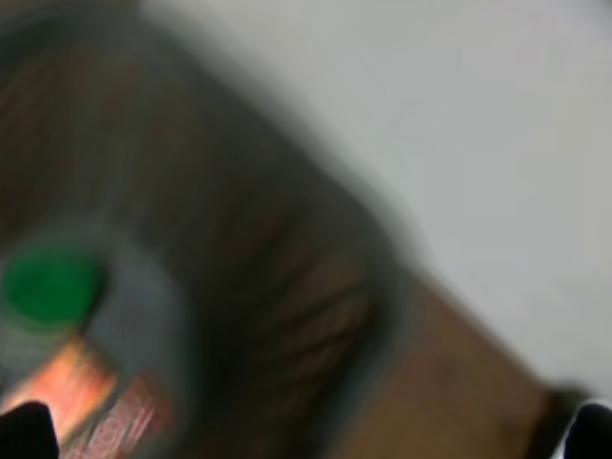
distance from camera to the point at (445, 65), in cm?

53.5 cm

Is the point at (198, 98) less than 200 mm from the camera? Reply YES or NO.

NO

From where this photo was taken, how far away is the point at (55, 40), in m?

0.333 m

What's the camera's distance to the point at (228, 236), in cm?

44.6 cm

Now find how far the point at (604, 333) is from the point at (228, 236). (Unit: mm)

459 mm

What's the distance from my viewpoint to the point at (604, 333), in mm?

617 mm

